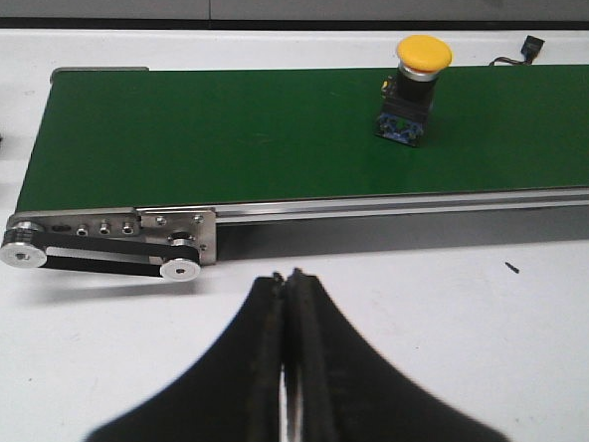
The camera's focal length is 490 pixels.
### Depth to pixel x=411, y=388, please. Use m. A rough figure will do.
Approx. 0.07 meters.

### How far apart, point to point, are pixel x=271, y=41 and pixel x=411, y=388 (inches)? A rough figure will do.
Approx. 22 inches.

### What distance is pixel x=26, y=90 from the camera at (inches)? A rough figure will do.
Approx. 19 inches.

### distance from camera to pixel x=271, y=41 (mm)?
Approx. 573 millimeters.

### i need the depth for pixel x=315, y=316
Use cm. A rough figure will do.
Approx. 10 centimeters.

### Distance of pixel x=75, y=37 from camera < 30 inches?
Yes.

